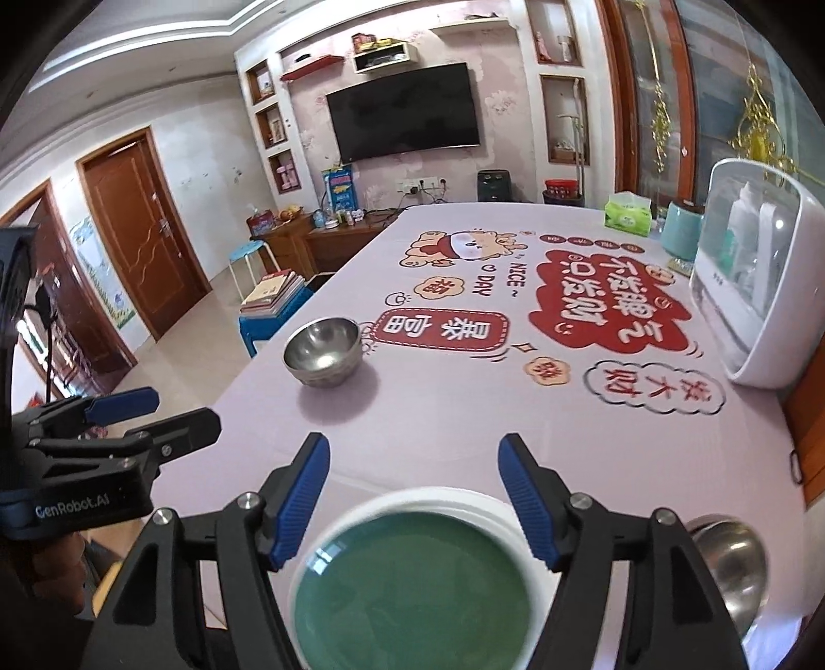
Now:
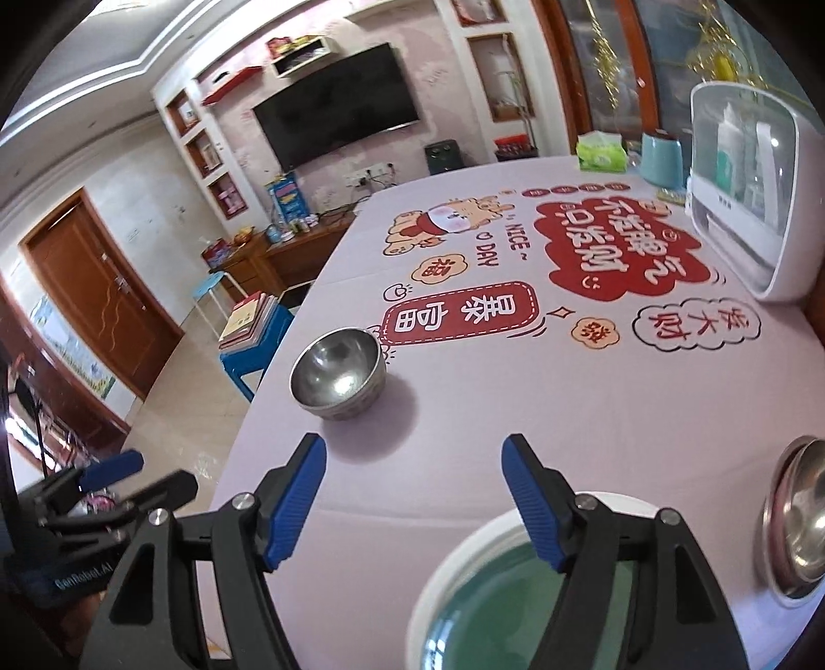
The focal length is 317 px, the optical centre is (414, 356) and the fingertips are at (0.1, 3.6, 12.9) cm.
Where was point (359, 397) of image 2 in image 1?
[331, 371]
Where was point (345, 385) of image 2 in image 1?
[326, 362]
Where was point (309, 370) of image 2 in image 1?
[302, 343]
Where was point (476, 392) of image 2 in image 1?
[427, 394]
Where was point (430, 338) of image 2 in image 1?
[408, 343]
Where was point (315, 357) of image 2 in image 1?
[310, 334]
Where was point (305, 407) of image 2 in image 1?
[289, 369]
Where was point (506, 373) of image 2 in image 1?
[456, 385]
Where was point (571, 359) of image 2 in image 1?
[515, 388]
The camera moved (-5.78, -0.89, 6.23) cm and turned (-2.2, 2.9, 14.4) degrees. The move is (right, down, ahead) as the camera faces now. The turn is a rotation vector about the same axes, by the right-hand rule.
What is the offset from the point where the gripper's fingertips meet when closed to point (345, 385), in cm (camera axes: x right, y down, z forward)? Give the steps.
Match in image 1: (326, 362)
Lens distortion: too large to triangulate
Estimated depth: about 34.6 cm
Right of the camera: about -7.6 cm
Down from the camera: about 3.3 cm
Offset = (right, down, depth) - fingertips = (-7.6, 3.3, 34.6) - (0.1, 3.6, 12.9) = (-7.7, -0.3, 21.7) cm
Is that point where the fingertips would close? no
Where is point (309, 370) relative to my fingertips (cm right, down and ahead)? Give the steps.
Match in image 1: (302, 343)
Lens distortion: too large to triangulate
Estimated depth: about 34.5 cm
Right of the camera: about -11.8 cm
Down from the camera: about 1.6 cm
Offset = (right, down, depth) - fingertips = (-11.8, 1.6, 34.5) - (0.1, 3.6, 12.9) = (-11.9, -2.0, 21.6) cm
Is that point where the fingertips would close? no
